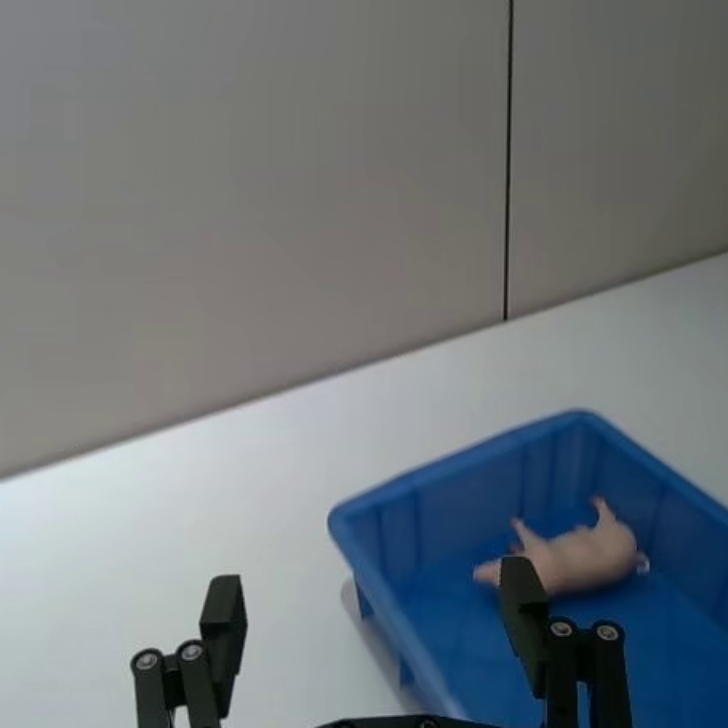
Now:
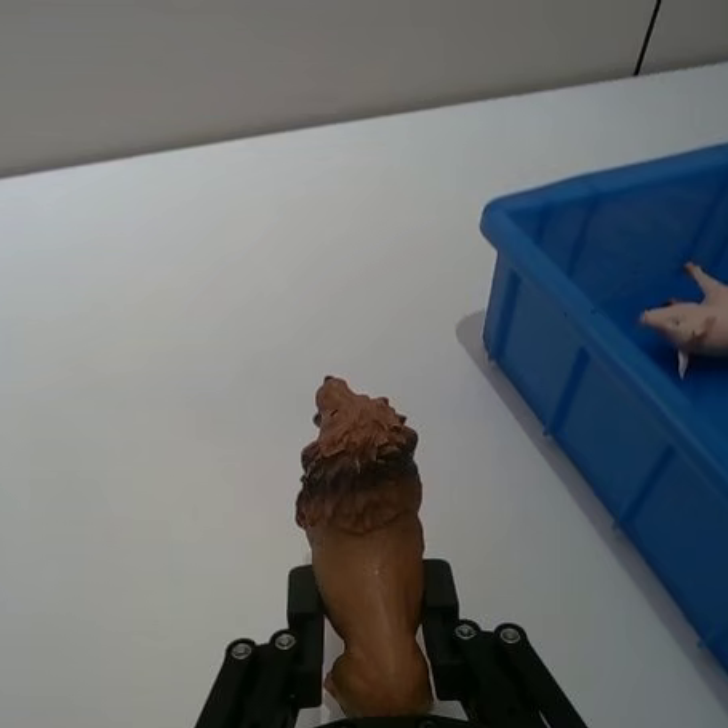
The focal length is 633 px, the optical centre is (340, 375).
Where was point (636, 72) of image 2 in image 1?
[504, 317]
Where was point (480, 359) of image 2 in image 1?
[356, 619]
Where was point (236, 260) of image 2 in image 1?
[169, 544]
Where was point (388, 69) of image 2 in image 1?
[295, 353]
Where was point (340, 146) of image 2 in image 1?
[259, 422]
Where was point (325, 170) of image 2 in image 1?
[246, 447]
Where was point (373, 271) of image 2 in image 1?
[278, 542]
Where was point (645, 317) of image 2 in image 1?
[476, 572]
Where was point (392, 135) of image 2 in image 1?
[303, 406]
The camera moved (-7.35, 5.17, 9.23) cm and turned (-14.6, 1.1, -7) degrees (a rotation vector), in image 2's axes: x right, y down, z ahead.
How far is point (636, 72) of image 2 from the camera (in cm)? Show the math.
Match in image 1: (504, 317)
Lens distortion: small
Without the rotation = (504, 317) rotated by (14.6, -1.1, 7) degrees = (516, 169)
Shift in x = 516 - 636 = -120 px
Pixels from centre = 516 - 340 = 176 px
Depth = (focal length * move right - pixels from centre * move ahead) / shift = (633 * (-7.35) - 176 * 9.23) / (-120) = (-4652.55 - 1624.48) / (-120) = -6277.03 / (-120) = 52.3 cm
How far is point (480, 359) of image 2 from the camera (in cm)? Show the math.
Match in image 1: (356, 619)
Lens distortion: small
Without the rotation = (356, 619) rotated by (14.6, -1.1, 7) degrees = (325, 447)
Shift in x = 325 - 480 = -155 px
Pixels from centre = 325 - 340 = -15 px
Depth = (focal length * move right - pixels from centre * move ahead) / shift = (633 * (-7.35) - (-15) * 9.23) / (-155) = (-4652.55 - (-138.45)) / (-155) = -4514.1 / (-155) = 29.1 cm
